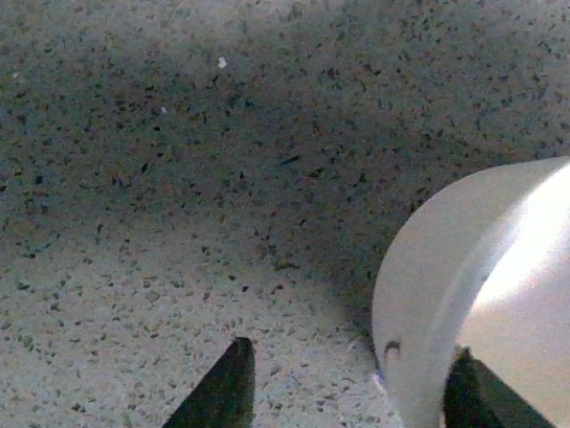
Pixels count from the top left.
- depth at the point at <0, 67> (cm): 16.3
- depth at the point at <562, 112> (cm): 16.1
- range to the point at <149, 176> (cm): 16.3
- real distance the point at <562, 112> to the point at <515, 70> (cm): 1.8
- viewer distance to the point at <515, 70> (cm): 16.0
- depth reading for the point at <250, 131> (cm): 16.2
- camera range to the point at <312, 278> (cm): 16.3
